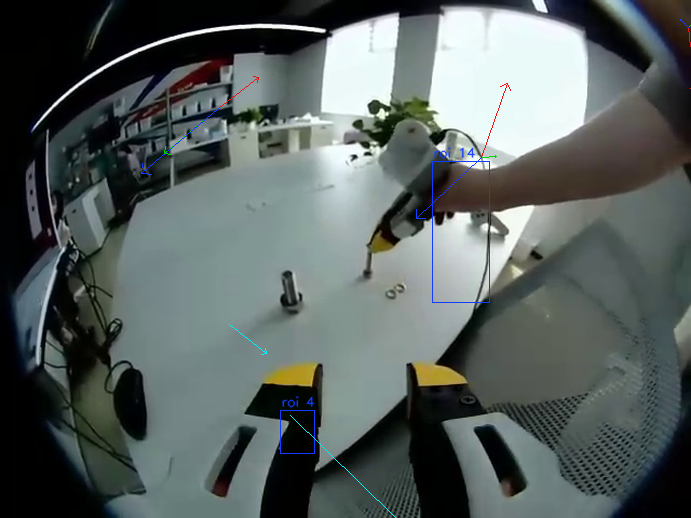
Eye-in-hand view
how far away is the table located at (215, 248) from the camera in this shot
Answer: Roughly 44.0 cm.
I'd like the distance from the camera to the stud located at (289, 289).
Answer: Depth: 31.0 cm.
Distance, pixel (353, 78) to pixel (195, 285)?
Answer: They're about 416.2 cm apart.
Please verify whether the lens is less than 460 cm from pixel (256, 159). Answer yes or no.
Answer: Yes.
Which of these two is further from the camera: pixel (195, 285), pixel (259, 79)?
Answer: That would be pixel (259, 79).
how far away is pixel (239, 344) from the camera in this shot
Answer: Somewhere near 27.8 cm.
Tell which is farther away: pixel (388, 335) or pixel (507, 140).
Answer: My answer is pixel (507, 140).
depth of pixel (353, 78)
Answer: Close to 297.7 cm.
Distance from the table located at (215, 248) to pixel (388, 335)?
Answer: 41.0 cm or so.
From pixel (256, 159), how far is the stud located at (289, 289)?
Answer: It comes to 303.2 cm.
